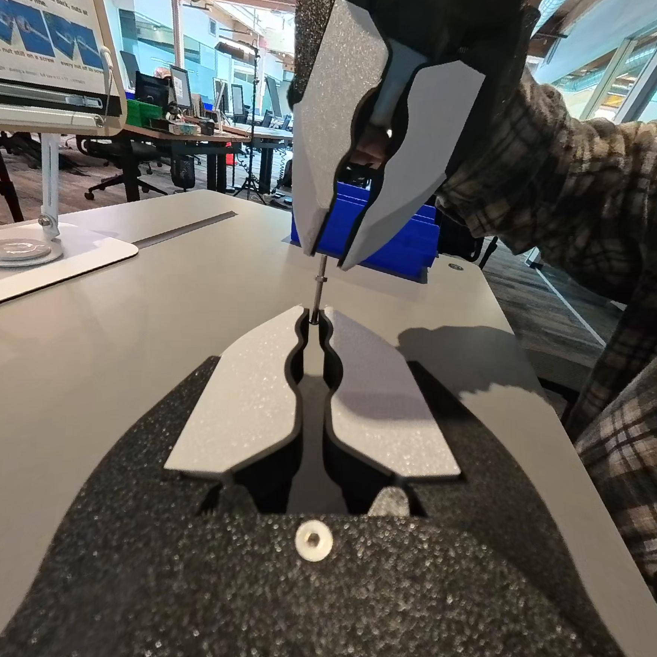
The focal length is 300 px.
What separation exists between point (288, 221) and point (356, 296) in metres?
0.37

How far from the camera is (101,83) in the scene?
36.3 cm

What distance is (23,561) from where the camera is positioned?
0.14 metres

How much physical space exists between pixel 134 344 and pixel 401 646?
1.017ft

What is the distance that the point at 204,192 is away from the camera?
0.81m

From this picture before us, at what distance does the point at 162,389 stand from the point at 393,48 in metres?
0.26

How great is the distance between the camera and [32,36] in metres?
0.29

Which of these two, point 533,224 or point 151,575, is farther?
point 533,224

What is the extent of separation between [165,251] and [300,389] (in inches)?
13.32

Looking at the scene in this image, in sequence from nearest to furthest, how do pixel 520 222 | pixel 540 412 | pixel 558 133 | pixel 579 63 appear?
pixel 558 133, pixel 520 222, pixel 540 412, pixel 579 63

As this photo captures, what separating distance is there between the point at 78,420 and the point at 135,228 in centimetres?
41.5

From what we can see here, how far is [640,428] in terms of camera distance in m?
0.24

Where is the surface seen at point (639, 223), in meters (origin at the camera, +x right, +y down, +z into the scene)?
(0.287, -0.097, 0.294)

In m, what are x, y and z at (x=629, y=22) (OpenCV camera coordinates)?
(3.287, -3.359, 3.513)

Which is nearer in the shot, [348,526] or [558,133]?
[348,526]

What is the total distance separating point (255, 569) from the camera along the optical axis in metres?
0.04

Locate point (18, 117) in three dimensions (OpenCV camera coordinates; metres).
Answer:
(-0.294, -0.200, 0.276)

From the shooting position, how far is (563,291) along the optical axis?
10.621 ft

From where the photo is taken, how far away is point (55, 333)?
0.881 feet

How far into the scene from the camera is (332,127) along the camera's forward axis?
118mm

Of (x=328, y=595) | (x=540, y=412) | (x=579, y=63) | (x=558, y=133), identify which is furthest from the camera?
(x=579, y=63)

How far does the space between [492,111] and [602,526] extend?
0.954 feet
